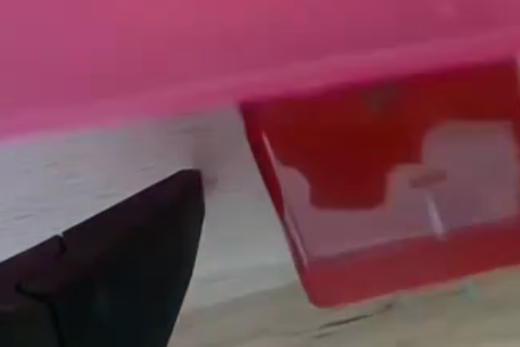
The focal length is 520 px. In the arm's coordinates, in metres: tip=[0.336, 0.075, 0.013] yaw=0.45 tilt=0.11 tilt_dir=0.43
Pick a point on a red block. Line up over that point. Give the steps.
Red block: pixel (398, 198)
Where the gripper would land: (370, 199)
Offset right in the image ≈ 0.000 m
Offset up in the image ≈ 0.012 m
Image right, in the arm's axes = (cos(yaw), sin(yaw)) = (cos(0.45), sin(0.45)) = (0.900, 0.435)
Image up, in the arm's axes = (-sin(yaw), cos(yaw)) = (-0.435, 0.900)
Move = offset right · image right + offset up · image up = 0.000 · (0.900, 0.435) + 0.012 · (-0.435, 0.900) = (-0.005, 0.011) m
New position = tip + move = (0.336, 0.075) + (-0.005, 0.011) = (0.331, 0.086) m
Length of the move = √((-0.005)² + 0.011²) = 0.012 m
Already lined up (within 0.02 m)? 0.012 < 0.02, so yes
